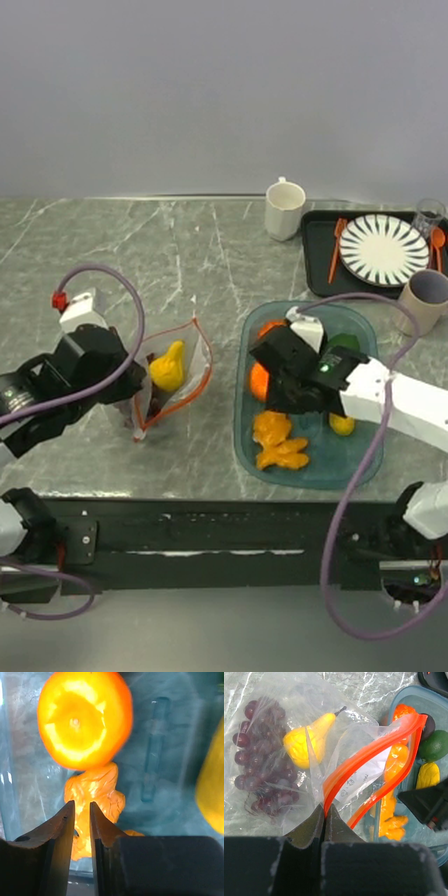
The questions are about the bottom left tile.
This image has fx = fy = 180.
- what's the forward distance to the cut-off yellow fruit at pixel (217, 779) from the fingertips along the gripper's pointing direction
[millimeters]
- 21mm.
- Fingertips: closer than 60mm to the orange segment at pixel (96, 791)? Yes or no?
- Yes.
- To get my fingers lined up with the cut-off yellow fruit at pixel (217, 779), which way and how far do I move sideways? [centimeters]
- 11.6cm to the right.
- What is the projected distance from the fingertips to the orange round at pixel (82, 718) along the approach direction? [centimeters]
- 4.6cm.
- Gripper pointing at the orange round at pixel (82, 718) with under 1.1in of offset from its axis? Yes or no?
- No.
